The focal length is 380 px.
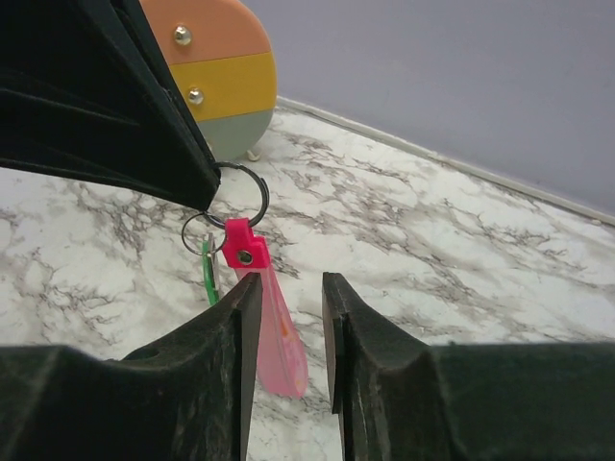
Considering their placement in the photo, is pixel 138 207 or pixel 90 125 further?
pixel 138 207

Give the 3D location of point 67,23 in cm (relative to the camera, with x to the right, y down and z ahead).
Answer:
(-6.5, -5.6, 10.1)

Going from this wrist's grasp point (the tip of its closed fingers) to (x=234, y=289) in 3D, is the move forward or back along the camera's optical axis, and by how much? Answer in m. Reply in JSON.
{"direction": "back", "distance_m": 0.028}

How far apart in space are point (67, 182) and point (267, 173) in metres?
0.306

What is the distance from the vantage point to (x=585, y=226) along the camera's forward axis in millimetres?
531

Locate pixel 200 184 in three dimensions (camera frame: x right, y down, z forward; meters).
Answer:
(-0.039, -0.017, 0.137)

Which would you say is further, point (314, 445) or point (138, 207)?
point (138, 207)

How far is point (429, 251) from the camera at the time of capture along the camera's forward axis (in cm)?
49.3

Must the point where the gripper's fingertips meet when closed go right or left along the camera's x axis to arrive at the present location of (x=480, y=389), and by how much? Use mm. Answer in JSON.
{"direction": "right", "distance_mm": 21}

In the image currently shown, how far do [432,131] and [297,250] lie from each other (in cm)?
34.0

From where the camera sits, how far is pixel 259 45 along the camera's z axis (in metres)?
0.486

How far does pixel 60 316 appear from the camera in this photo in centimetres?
41.4

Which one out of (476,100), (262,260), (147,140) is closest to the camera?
(147,140)

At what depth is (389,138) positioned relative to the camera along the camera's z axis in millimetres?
677

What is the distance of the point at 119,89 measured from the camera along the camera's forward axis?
0.113m

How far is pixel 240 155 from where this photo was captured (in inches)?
23.14

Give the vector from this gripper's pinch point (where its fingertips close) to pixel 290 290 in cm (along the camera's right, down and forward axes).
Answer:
(-1.5, 5.0, 29.7)

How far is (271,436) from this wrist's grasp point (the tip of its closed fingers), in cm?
24.9

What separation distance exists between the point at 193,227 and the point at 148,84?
1.370 ft

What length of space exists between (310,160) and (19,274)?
0.428 metres

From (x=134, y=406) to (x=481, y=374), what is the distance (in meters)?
0.038

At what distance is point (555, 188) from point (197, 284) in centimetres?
54.9

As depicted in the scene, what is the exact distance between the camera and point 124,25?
112 mm

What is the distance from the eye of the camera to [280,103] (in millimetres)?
766

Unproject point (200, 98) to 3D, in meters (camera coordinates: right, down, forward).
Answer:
(-0.142, -0.175, 0.492)

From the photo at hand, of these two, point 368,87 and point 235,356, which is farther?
point 368,87

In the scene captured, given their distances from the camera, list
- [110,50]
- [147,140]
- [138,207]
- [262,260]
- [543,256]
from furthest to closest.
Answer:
[138,207] > [543,256] > [262,260] > [147,140] > [110,50]
